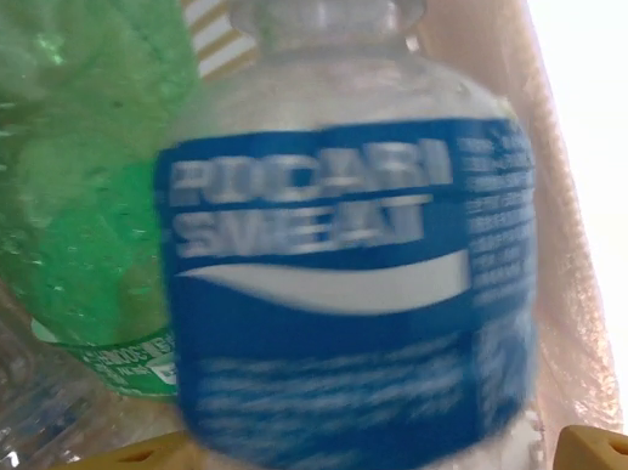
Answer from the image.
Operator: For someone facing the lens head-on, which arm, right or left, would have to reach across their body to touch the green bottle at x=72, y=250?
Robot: Left.
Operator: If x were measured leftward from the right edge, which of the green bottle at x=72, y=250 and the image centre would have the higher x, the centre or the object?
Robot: The object.
